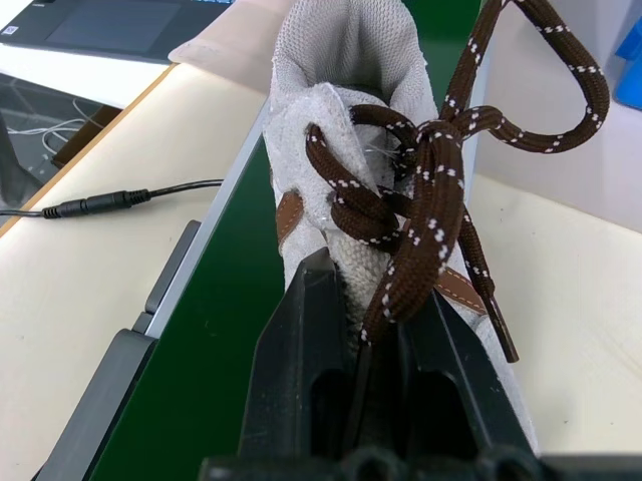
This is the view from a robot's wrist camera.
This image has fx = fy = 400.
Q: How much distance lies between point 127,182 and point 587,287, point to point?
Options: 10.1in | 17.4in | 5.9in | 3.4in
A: 10.1in
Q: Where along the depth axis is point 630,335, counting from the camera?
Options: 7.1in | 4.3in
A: 7.1in
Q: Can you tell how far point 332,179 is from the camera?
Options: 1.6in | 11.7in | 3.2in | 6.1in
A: 3.2in
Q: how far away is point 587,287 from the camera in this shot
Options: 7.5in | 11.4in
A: 7.5in
